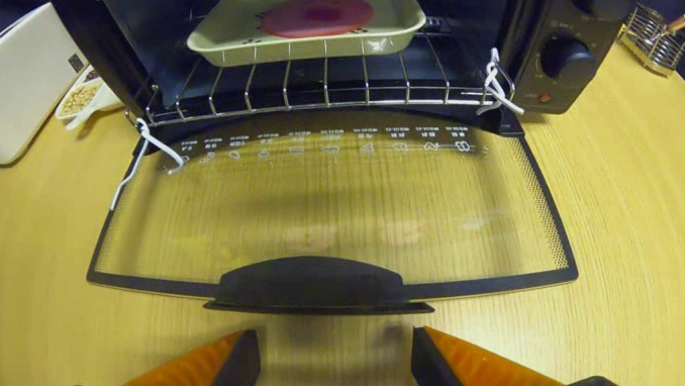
I need to know: is pixel (300, 96) over 50 cm from the camera?
Answer:
no
Where along the depth axis is the pale green tray located at (382, 37), counting from the camera? In cm, please.
Answer:
17.3 cm
Of pixel (497, 172) and the black toaster oven located at (574, 22), which has the smaller depth?
Answer:
the black toaster oven located at (574, 22)
Tell me the distance from the camera to pixel (420, 259). In cm, please.
Answer:
18.9 cm
Work out whether pixel (536, 23) or pixel (598, 89) is the more distant one.
Answer:
pixel (598, 89)
What's the straight distance from the black toaster oven located at (574, 22) over to the pale green tray located at (382, 37)? In cm, please.
Answer:
12.7 cm
Depth to pixel (176, 113), please. In cm, please.
Answer:
20.7 cm
How far from pixel (300, 96) is pixel (536, 23)? In cm, please.
Answer:
16.2 cm
